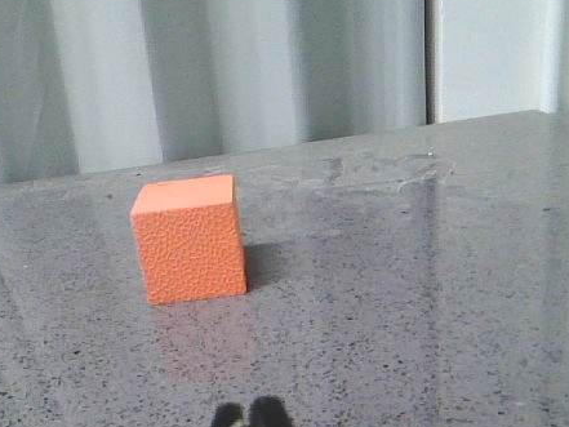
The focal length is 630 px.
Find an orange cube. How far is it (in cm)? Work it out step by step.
Position in the image: (186, 219)
Opposite edges: (138, 246), (241, 232)
Span in pixels = √((241 - 138)² + (246 - 232)²) = 104 px
Real span ≈ 5.9 cm
Distance from the camera = focal length × real span / span in pixels = 630 × 5.9 / 104 = 35.7 cm
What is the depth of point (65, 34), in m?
0.66
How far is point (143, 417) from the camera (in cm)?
26.9
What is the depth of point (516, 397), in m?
0.25
